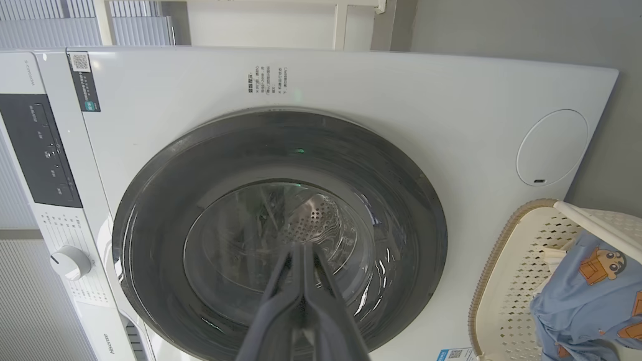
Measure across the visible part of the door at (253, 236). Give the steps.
Physical size ≈ 41.6 cm
Opposite edges: (120, 252), (443, 215)
Size in pixels = √((443 - 120)² + (252 - 215)²) = 325 px
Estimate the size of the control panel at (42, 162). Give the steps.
Physical size ≈ 14.8 cm
Opposite edges: (20, 94), (57, 205)
Size in pixels = √((57 - 20)² + (205 - 94)²) = 117 px
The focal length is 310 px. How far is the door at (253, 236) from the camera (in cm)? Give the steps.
Depth = focal length × physical size / size in pixels = 310 × 41.6 / 325 = 39.7 cm
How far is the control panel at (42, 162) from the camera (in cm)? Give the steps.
Depth = focal length × physical size / size in pixels = 310 × 14.8 / 117 = 39.2 cm
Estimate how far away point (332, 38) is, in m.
1.110
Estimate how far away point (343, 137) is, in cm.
32.9
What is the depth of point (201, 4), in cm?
105.9
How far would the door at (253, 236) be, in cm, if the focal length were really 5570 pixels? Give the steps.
Depth = focal length × physical size / size in pixels = 5570 × 41.6 / 325 = 713.0 cm
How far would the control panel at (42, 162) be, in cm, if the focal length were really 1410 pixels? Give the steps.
Depth = focal length × physical size / size in pixels = 1410 × 14.8 / 117 = 178.4 cm
